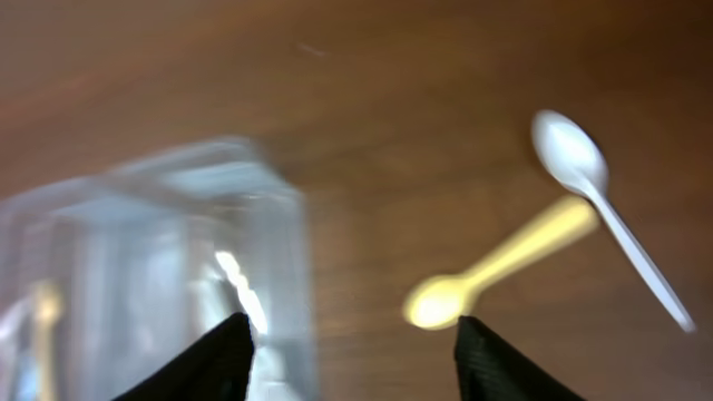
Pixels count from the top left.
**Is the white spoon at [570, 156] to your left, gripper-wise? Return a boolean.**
False

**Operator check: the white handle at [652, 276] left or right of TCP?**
right

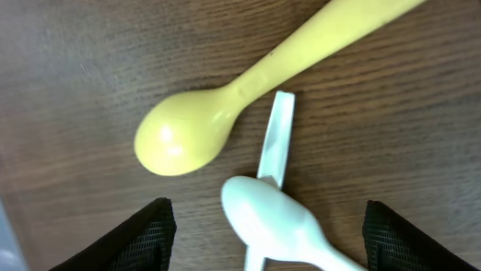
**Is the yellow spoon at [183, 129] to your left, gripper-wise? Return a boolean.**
True

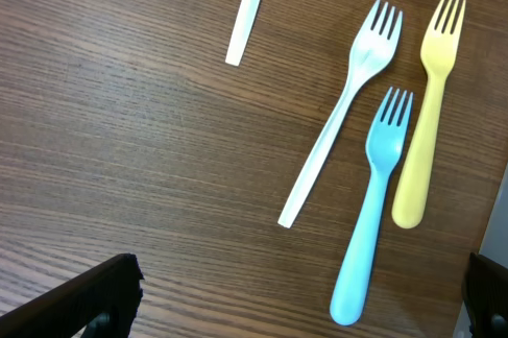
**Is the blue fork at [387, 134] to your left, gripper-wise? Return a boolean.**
False

